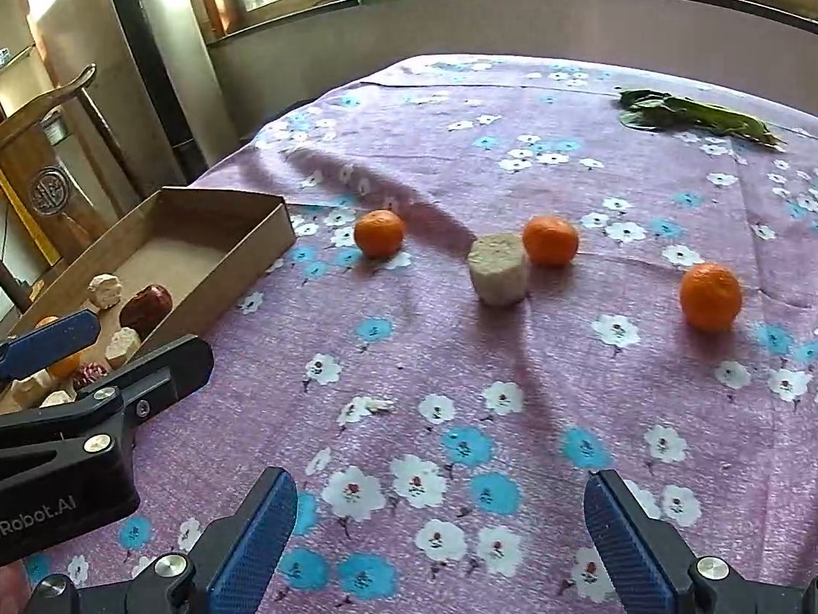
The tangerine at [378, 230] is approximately 1.3 inches in width.
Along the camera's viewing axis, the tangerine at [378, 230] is 11.5 inches out.
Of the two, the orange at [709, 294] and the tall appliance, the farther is the tall appliance.
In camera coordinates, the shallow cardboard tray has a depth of 14.3 inches.
